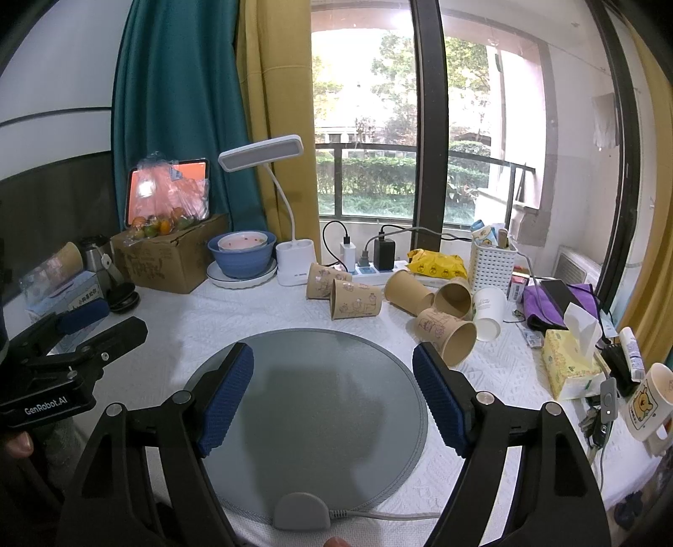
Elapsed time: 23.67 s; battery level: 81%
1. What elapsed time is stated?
The stated elapsed time is 23.67 s.
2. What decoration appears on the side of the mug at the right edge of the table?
The mug bears a cartoon character design.
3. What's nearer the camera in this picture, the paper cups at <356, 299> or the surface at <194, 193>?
The nearer one is the paper cups at <356, 299>.
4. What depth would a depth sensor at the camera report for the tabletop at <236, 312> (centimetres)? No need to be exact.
Depth: 48 cm.
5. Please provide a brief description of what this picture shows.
The picture shows a cluttered table beside a window, with paper cups, a desk lamp, a cardboard box and a tissue pack around a round mat, and gripper jaws in the foreground.
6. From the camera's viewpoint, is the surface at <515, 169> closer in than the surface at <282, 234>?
no
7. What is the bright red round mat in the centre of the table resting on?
The mat is grey, not red; it rests on a white tablecloth.
